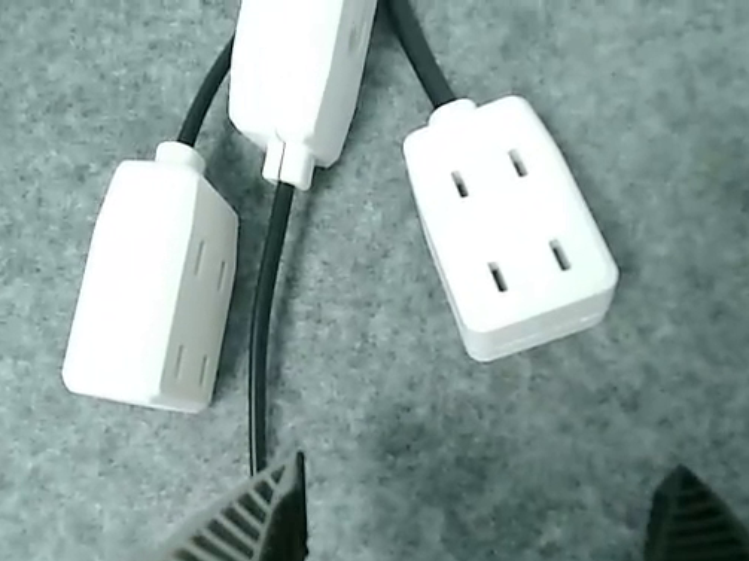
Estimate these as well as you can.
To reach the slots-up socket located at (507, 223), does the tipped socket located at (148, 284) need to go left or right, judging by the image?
right
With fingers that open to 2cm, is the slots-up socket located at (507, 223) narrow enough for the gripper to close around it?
no
